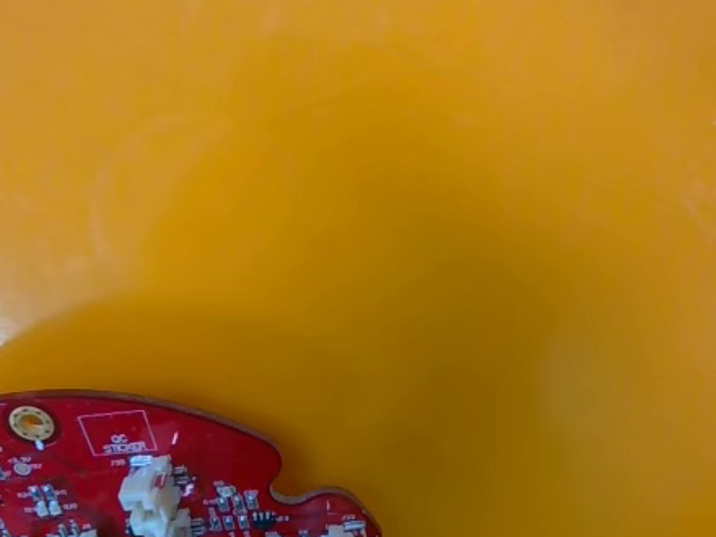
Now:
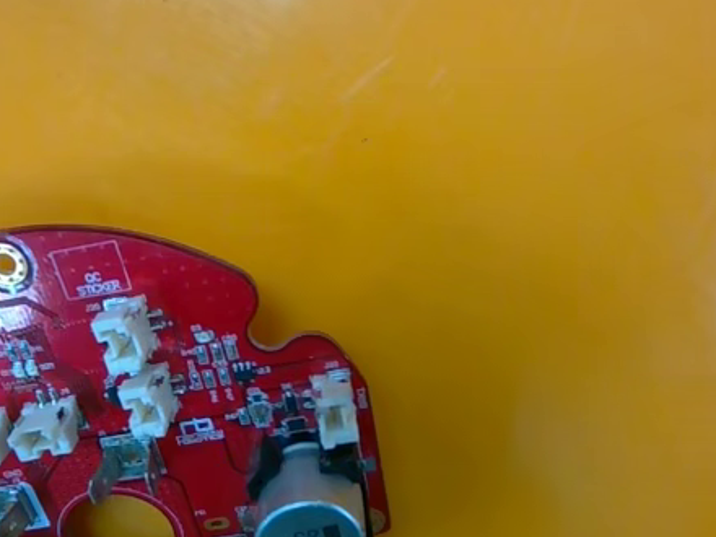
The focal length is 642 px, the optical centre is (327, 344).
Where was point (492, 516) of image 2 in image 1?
[582, 338]
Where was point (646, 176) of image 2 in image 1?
out of view
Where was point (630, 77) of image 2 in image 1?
out of view
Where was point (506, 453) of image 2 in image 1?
[614, 257]
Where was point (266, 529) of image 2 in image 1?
moved
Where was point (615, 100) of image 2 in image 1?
out of view
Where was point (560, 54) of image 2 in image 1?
out of view
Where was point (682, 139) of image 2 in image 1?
out of view
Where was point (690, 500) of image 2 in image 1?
out of view
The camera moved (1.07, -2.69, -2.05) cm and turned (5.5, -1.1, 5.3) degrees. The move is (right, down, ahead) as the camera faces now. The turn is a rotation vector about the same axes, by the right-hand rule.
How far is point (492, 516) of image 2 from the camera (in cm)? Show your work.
Same point in image 1: (582, 338)
Lens distortion: small
Corrected for the turn = (582, 338) rotated by (-5.5, 1.1, -5.3) degrees = (598, 375)
Disparity in y = 375 - 516 = -141 px
Pixels from centre = 375 - 344 = 31 px
Depth = (focal length × move down - pixels from centre × move ahead) / disparity = (642 × (-2.69) - 31 × (-2.05)) / (-141) = (-1726.98 - (-63.55)) / (-141) = -1663.43 / (-141) = 11.8 cm
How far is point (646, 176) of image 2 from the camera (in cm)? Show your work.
Same point in image 1: out of view, so can't triangulate
Estimated depth ≈ 9.8 cm
